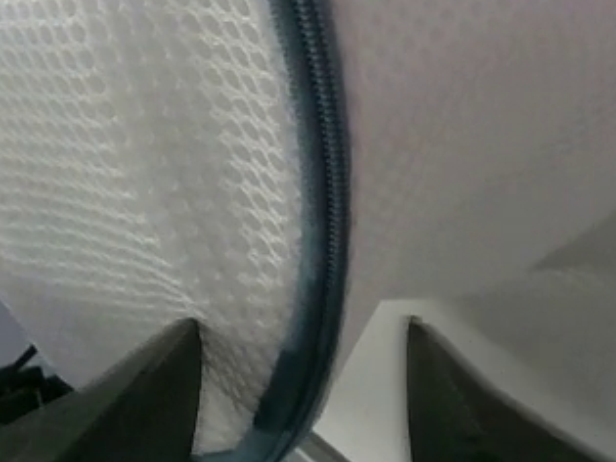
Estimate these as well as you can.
[INFO] distance camera to pixel 591,386: 22.8 centimetres
[INFO] distance to pixel 184,230 minus distance to pixel 440,388: 2.5 centimetres
[INFO] pixel 423,8 depth (from camera): 10.6 centimetres
[INFO] distance camera to pixel 225,251: 12.8 centimetres
[INFO] distance camera to pixel 482,49: 11.5 centimetres
[INFO] distance from camera to pixel 415,208: 12.6 centimetres
[INFO] line length pixel 423,8 to pixel 482,49: 1.4 centimetres
[INFO] Euclidean distance pixel 184,230 to pixel 415,208: 3.9 centimetres
